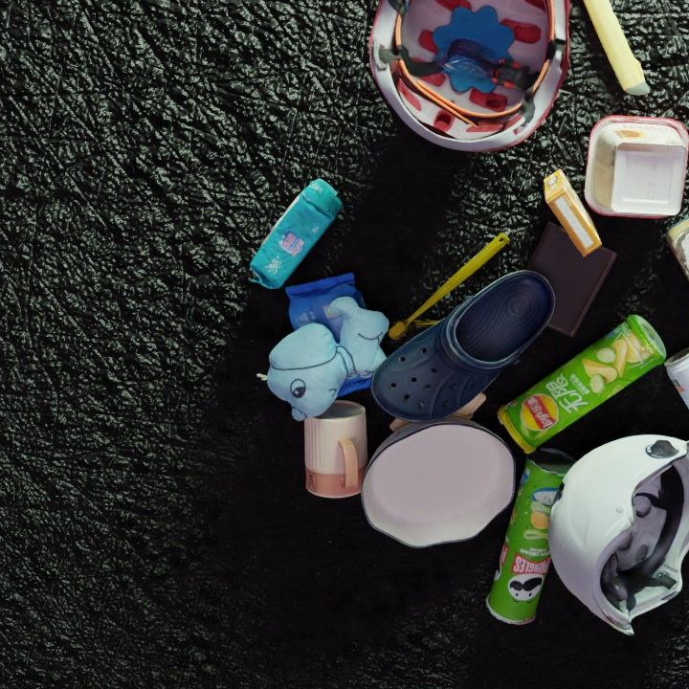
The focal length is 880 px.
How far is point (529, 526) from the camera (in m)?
1.143
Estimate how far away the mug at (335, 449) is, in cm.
113.2
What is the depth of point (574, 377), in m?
1.069
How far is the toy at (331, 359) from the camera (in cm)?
106.8
